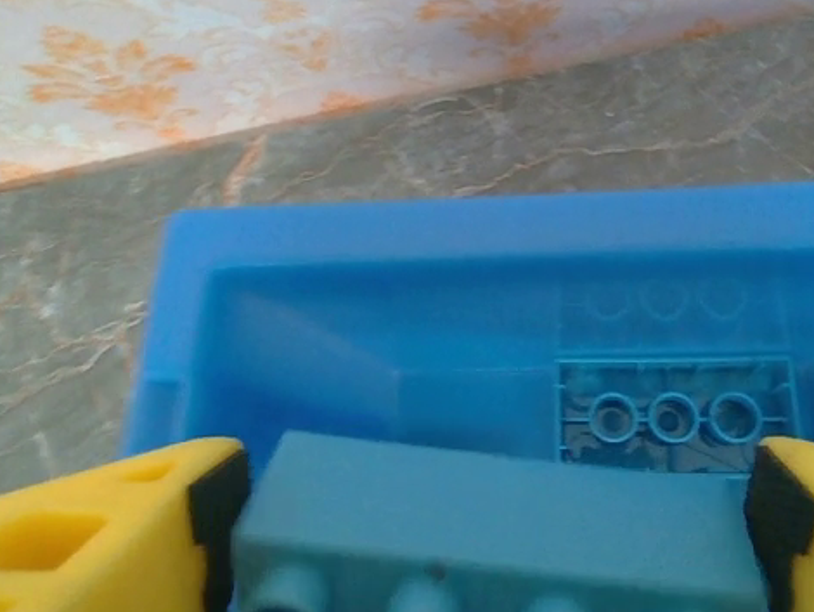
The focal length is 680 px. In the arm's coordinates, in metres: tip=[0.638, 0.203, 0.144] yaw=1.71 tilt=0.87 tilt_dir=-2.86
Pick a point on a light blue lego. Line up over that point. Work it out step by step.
Light blue lego: at (490, 507)
Spot straight below the gripper: (500, 469)
Error right in the picture ≈ 0.001 m
Error up in the picture ≈ -0.005 m
Picture right, in the arm's axes = (cos(yaw), sin(yaw)) = (cos(1.71), sin(1.71)) = (-0.139, 0.990)
Picture up, in the arm's axes = (-sin(yaw), cos(yaw)) = (-0.990, -0.139)
Move = error right × picture right + error up × picture up = 0.001 × (-0.139, 0.990) + (-0.005) × (-0.990, -0.139) = (0.005, 0.002) m
New position = tip + move = (0.638, 0.203) + (0.005, 0.002) = (0.643, 0.205) m
Distance to move = √(0.005² + 0.002²) = 0.005 m
Lined up before the move (within 0.02 m)? 0.005 < 0.02, so yes
